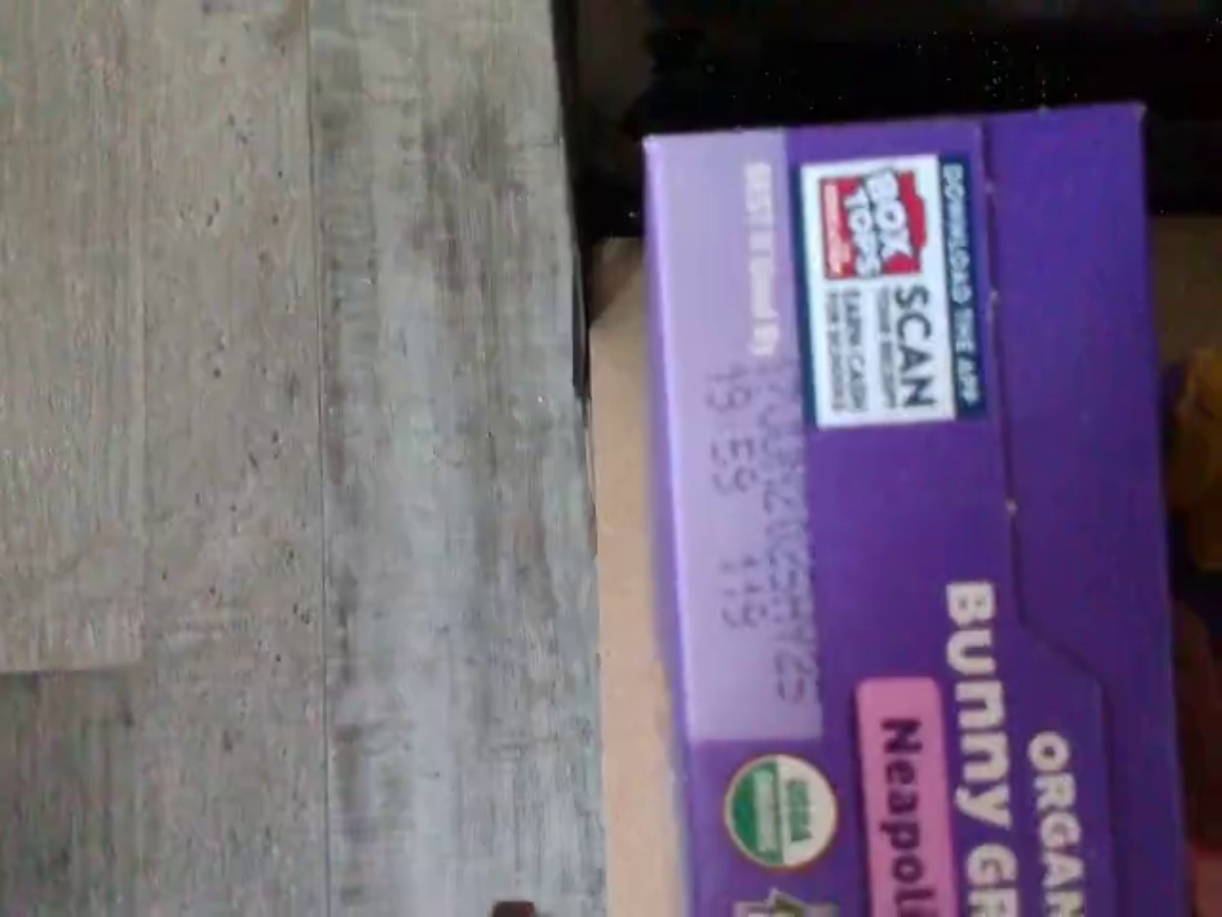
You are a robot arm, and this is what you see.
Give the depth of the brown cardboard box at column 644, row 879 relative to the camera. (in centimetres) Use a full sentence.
Relative to the camera, the brown cardboard box at column 644, row 879 sits at a depth of 30.0 cm.
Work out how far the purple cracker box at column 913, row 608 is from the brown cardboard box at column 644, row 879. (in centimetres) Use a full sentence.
A straight line from the purple cracker box at column 913, row 608 to the brown cardboard box at column 644, row 879 would be 21.8 cm long.
